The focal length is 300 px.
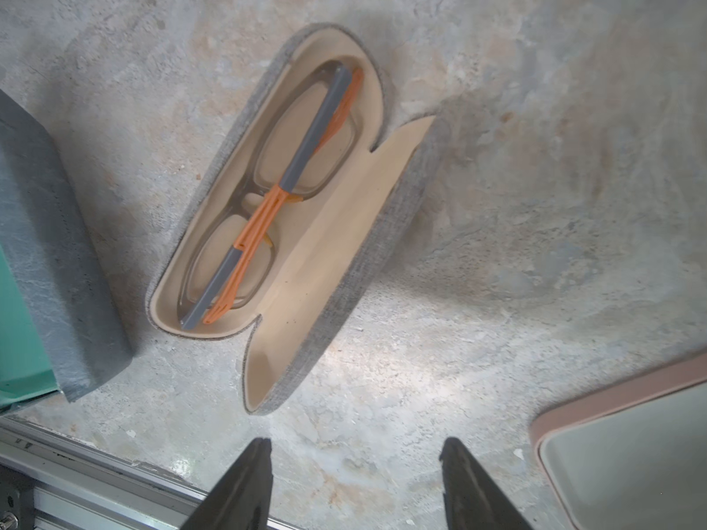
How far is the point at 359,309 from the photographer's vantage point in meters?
0.18

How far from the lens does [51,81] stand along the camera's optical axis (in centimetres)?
21.1

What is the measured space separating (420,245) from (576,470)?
146 mm

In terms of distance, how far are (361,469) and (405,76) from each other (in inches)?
8.75

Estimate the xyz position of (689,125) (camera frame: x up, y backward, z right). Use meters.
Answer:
(0.059, -0.135, 0.152)

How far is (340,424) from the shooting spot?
0.19m

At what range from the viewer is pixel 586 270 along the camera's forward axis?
151mm

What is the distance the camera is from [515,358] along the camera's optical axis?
16.3cm

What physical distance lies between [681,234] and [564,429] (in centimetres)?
10.8

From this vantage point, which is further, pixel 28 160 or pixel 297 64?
pixel 28 160

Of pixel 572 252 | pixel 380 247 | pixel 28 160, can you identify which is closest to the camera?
pixel 380 247

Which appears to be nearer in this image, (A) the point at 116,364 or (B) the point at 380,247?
(B) the point at 380,247

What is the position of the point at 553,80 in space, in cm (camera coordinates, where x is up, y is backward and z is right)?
(8.2, -14.5, 9.6)

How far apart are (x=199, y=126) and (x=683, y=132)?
10.00 inches

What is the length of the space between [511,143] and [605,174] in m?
0.05

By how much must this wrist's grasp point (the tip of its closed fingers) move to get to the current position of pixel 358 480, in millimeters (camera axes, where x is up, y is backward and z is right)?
(-81, -101, 2)

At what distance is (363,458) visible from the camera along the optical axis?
0.19 metres

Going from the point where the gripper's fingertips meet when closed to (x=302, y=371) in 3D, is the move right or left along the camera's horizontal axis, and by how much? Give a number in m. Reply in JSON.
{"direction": "left", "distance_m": 0.022}

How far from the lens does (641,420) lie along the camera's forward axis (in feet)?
0.50

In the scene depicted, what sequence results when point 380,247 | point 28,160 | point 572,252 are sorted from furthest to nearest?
point 28,160 > point 572,252 > point 380,247

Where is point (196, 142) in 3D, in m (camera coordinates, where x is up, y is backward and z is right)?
(0.072, -0.191, -0.099)

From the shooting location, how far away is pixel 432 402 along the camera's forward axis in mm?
177

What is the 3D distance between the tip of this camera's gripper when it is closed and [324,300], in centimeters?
5.0

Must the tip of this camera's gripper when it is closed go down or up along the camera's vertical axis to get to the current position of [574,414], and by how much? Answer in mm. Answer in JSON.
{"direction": "down", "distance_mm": 22}

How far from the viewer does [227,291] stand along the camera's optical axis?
15.7cm

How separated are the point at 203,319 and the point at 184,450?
0.421ft

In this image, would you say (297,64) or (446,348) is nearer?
(297,64)
